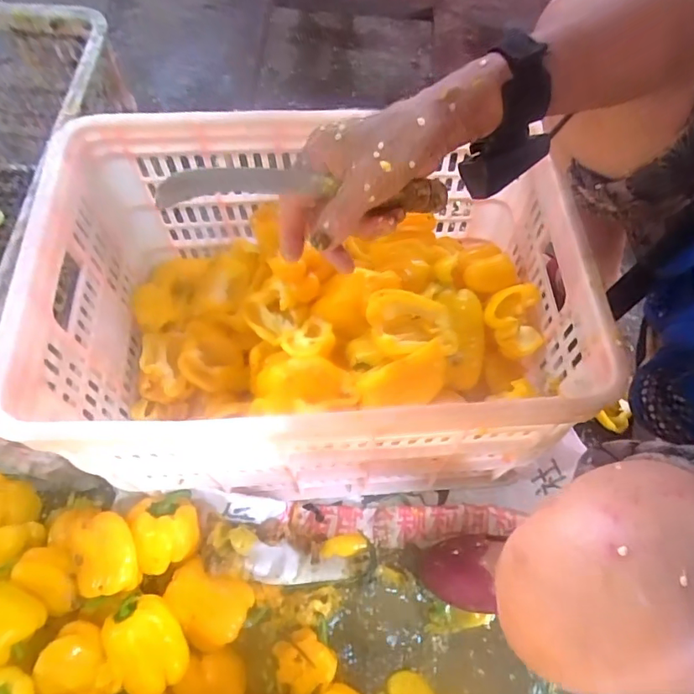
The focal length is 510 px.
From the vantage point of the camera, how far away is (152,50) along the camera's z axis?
3.352 feet

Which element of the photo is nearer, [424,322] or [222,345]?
[424,322]

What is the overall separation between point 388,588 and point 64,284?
1.683 ft

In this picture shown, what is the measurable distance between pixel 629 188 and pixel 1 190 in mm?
940

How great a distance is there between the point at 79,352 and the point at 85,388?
0.037 meters

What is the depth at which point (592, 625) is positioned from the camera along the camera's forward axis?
0.643 feet

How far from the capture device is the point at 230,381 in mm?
647

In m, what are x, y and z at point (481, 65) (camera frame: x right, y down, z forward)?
(0.087, -0.180, 0.330)

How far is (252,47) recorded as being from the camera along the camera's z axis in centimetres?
101.3

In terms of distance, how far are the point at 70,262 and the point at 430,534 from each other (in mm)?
528

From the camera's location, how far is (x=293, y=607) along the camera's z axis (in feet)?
1.946

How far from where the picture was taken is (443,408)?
397mm

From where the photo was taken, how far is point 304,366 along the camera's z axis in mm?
499

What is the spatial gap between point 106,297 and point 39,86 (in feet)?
1.180

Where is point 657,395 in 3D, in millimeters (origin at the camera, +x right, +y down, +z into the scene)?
(240, 38, 372)

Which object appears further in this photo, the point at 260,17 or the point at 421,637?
the point at 260,17

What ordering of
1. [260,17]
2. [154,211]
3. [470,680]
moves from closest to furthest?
[470,680], [154,211], [260,17]

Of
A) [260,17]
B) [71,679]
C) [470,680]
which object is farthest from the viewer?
[260,17]

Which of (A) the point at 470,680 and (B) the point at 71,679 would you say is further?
(A) the point at 470,680

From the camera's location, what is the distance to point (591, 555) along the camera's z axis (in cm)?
21.2

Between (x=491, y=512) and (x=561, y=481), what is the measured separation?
3.91 inches

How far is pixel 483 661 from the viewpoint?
22.60 inches

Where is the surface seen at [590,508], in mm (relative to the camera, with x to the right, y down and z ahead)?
(119, 79, 234)
